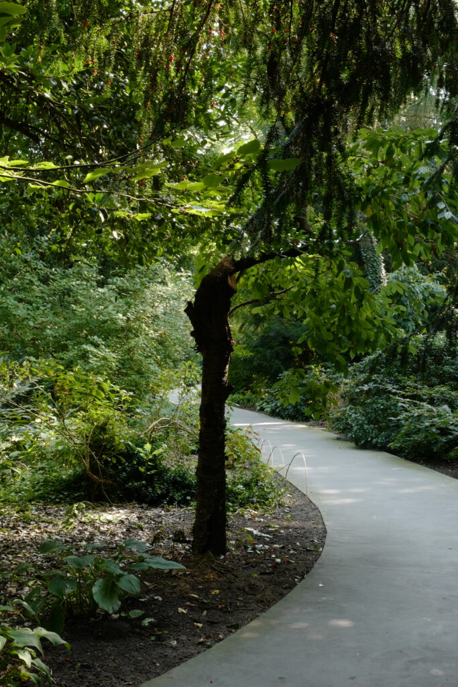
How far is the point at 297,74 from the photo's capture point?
9.93ft

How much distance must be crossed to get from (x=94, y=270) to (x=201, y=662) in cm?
1109

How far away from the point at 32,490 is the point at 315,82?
532 centimetres

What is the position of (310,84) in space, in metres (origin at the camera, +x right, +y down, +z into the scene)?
(0.42, -1.32, 3.00)

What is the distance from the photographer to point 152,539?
5387 mm

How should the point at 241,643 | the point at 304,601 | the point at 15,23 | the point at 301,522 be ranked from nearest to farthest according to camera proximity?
the point at 15,23 → the point at 241,643 → the point at 304,601 → the point at 301,522

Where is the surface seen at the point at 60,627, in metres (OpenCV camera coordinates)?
(-0.89, 1.50, 3.13)

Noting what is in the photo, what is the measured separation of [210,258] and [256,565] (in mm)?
2501

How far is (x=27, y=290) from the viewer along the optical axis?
12773mm

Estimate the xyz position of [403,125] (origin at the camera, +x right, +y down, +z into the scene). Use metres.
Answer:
(5.26, -6.59, 17.84)

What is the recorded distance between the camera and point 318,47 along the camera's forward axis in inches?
112

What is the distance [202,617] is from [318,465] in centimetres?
546

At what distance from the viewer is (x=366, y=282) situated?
426cm

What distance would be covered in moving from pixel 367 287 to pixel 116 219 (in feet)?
7.74

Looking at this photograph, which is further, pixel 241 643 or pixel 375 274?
pixel 375 274

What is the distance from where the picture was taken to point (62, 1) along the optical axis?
10.0 ft

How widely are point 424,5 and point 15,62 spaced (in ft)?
9.96

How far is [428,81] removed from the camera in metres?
2.87

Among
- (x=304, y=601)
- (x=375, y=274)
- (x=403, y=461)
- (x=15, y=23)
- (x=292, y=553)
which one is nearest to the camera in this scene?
(x=15, y=23)

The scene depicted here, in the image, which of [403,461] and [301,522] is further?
[403,461]

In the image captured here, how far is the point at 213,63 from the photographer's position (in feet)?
12.4

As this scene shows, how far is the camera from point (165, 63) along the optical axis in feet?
10.9

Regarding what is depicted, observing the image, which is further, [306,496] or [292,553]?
[306,496]
